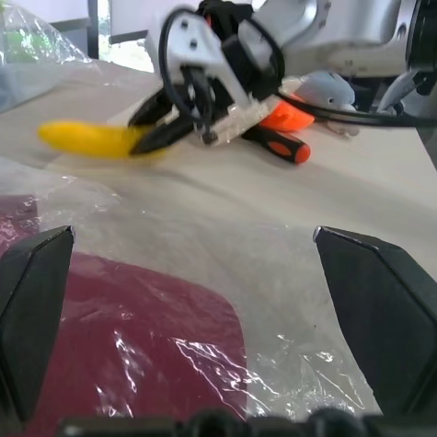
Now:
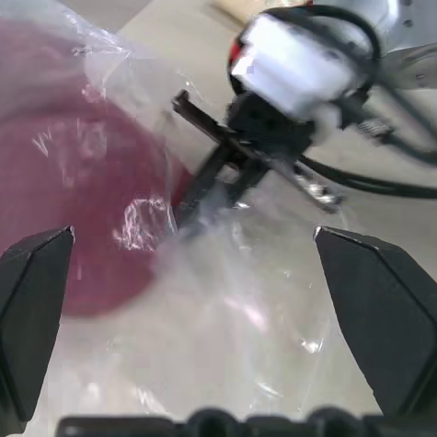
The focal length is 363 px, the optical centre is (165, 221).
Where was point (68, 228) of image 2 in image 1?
on the gripper
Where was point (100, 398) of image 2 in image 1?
out of view
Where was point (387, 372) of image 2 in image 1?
on the gripper
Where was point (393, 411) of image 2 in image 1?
on the gripper
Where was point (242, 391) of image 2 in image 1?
out of view
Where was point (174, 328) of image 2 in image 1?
out of view
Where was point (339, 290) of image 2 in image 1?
on the gripper
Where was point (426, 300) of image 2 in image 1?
on the gripper
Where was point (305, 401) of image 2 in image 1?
out of view
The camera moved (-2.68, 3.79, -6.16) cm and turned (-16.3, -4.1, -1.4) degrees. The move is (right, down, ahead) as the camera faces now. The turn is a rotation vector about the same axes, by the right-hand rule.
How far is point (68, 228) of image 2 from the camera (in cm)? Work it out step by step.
Same point in image 1: it moves with the camera, so can't triangulate
Depth ≈ 10.4 cm
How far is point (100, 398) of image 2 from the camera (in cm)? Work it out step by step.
Same point in image 1: out of view, so can't triangulate
Depth ≈ 16.6 cm
